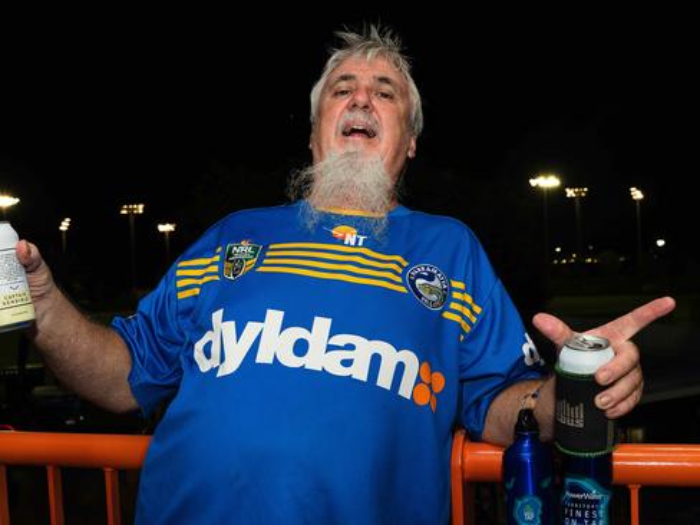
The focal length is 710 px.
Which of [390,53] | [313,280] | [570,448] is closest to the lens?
[570,448]

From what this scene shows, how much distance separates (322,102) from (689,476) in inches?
73.4

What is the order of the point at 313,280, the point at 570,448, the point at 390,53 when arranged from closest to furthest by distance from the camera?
the point at 570,448
the point at 313,280
the point at 390,53

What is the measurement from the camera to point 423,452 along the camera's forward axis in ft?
6.86

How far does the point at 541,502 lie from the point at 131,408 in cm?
138

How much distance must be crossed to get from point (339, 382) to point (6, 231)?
102 cm

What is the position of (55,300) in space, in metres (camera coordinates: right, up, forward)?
(-0.91, -0.12, 2.16)

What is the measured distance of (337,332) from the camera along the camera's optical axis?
207cm

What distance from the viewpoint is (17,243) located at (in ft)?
6.44

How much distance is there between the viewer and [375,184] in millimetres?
2580

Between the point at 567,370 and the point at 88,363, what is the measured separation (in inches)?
57.9

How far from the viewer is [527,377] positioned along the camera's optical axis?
2254 millimetres

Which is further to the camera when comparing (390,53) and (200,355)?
(390,53)

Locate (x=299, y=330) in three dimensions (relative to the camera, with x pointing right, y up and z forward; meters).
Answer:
(-0.15, -0.20, 2.08)

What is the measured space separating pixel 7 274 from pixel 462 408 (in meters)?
1.45

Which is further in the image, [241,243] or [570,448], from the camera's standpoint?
[241,243]

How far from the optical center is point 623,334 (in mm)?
1916

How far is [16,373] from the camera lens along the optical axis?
13.8m

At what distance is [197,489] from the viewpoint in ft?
6.66

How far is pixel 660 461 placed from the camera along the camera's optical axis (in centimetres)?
220

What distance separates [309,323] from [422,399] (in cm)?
41

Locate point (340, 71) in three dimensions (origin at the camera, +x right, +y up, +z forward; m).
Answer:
(-0.04, 0.76, 2.82)

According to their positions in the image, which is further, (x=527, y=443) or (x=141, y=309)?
(x=141, y=309)
